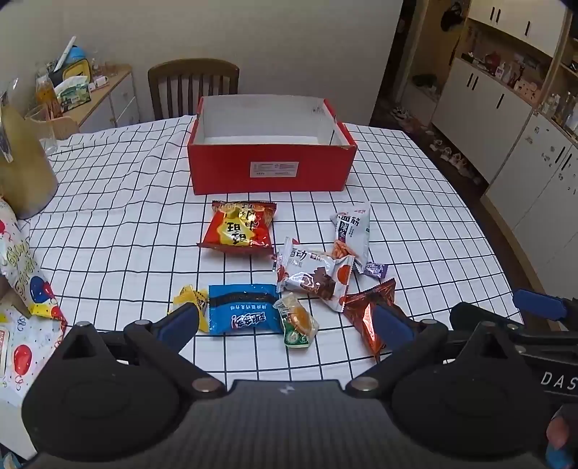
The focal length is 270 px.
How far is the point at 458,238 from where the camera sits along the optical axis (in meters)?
0.472

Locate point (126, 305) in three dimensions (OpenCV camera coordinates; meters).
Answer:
(-0.219, 0.089, 0.318)

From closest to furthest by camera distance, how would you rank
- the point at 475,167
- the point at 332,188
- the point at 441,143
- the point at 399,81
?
the point at 332,188
the point at 475,167
the point at 441,143
the point at 399,81

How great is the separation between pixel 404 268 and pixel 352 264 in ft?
0.380

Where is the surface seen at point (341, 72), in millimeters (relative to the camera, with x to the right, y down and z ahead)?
(282, -854, 1162)

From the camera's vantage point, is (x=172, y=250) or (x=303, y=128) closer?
(x=172, y=250)

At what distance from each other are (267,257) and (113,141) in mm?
512

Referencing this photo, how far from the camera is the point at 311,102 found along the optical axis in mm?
552

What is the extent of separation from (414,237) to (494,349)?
0.428m

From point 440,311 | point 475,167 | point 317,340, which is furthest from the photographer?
point 475,167

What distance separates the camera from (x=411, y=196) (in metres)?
0.534

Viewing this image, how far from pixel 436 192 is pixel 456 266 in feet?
0.686

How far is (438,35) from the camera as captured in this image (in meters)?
1.951

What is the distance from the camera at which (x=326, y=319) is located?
346 mm

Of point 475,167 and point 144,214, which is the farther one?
point 475,167

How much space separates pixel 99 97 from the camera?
0.698 m

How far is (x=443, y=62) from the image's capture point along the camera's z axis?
6.750ft

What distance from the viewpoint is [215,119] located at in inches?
21.61

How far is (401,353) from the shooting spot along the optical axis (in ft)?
0.242

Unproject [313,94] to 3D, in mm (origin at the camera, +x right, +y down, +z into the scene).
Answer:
(141, -756, 1252)

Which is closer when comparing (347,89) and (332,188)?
(332,188)

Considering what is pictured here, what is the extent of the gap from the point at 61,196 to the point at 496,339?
67.2 centimetres

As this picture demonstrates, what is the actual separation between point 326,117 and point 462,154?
2.222 m
